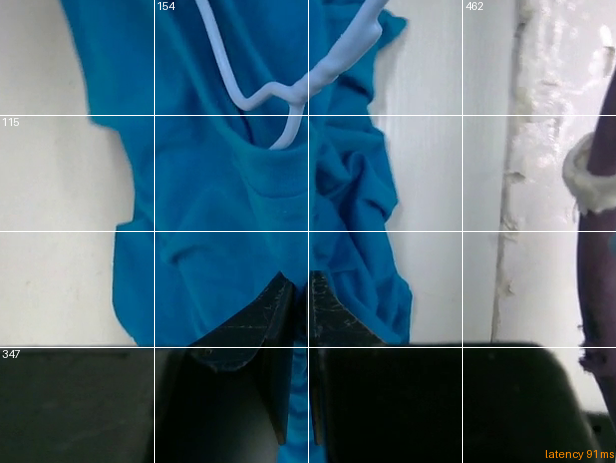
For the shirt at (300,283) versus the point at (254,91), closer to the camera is the shirt at (300,283).
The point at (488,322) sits 27.3 centimeters from the camera.
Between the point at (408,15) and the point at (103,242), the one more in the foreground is the point at (408,15).
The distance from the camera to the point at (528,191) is 25.5 centimeters.
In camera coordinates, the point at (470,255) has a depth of 26.7 centimeters.
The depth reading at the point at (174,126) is 22.7 centimeters.
